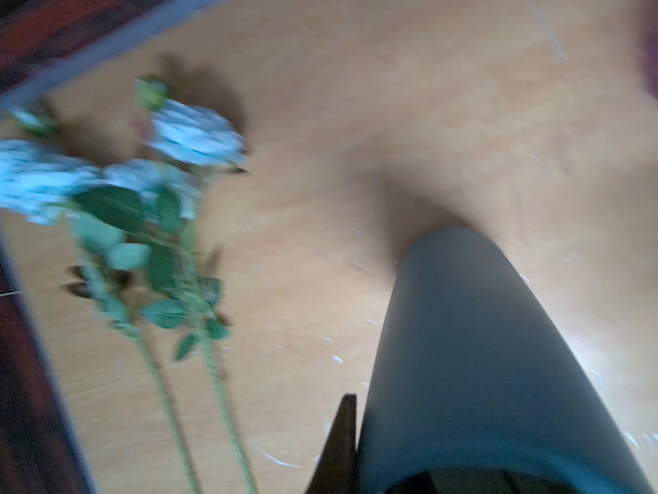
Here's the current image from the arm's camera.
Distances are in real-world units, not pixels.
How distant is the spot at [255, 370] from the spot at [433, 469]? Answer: 26.3 centimetres
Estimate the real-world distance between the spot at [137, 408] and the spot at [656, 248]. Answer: 55.8 centimetres
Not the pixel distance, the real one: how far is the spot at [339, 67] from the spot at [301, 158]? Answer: 8.5 centimetres
